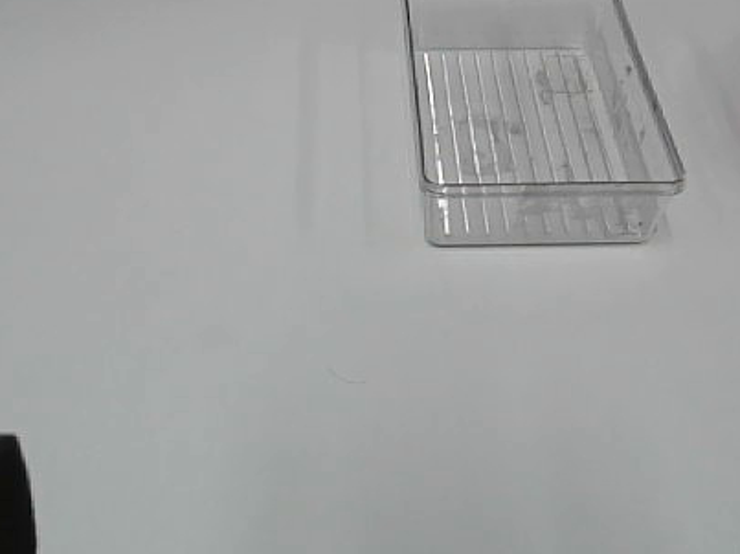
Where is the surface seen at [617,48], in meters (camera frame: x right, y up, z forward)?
(0.147, 0.136, 0.533)

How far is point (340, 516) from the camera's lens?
0.378 m

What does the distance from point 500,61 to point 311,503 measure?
1.071ft

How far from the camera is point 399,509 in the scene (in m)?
0.380

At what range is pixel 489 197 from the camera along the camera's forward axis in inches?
17.46

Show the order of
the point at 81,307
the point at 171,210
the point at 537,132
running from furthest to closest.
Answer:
1. the point at 537,132
2. the point at 171,210
3. the point at 81,307

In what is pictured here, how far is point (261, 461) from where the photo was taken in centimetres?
39.4

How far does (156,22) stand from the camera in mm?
599

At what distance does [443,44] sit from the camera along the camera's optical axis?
0.587 meters

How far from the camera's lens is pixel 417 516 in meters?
0.378

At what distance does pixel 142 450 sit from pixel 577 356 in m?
0.204

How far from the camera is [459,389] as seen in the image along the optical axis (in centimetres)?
42.0

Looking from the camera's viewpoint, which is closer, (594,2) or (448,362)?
(448,362)

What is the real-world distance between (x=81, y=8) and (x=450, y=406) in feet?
1.257

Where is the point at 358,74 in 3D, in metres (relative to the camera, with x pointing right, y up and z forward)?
(-0.007, 0.128, 0.570)

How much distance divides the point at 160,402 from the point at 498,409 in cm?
15.3

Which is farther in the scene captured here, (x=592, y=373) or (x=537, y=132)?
(x=537, y=132)

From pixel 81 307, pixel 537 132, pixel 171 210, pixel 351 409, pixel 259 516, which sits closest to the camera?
pixel 259 516

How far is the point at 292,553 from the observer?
0.367 meters

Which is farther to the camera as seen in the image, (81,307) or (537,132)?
(537,132)

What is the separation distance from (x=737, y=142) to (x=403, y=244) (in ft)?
0.719

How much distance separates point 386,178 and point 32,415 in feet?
0.728

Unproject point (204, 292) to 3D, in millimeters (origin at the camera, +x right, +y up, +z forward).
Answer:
(-82, -8, 454)
